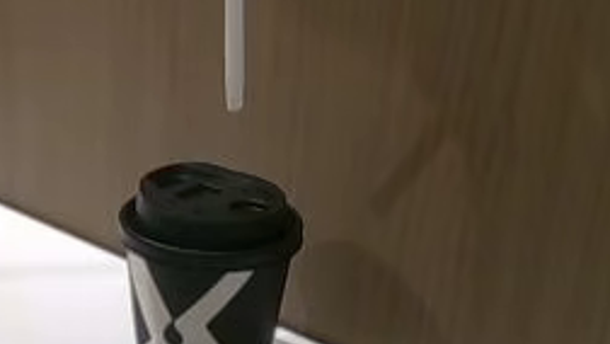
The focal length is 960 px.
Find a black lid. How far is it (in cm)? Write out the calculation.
Position in the image: (194, 207)
Opposite edges: (127, 207), (291, 207)
Size in the image = 291 − 127 = 164 px
Real size ≈ 7.9 cm
Distance from the camera = focal length × real size ÷ size in the image = 960 × 7.9 ÷ 164 = 46.2 cm
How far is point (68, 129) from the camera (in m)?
0.651
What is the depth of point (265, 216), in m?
0.439
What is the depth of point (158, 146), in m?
0.598
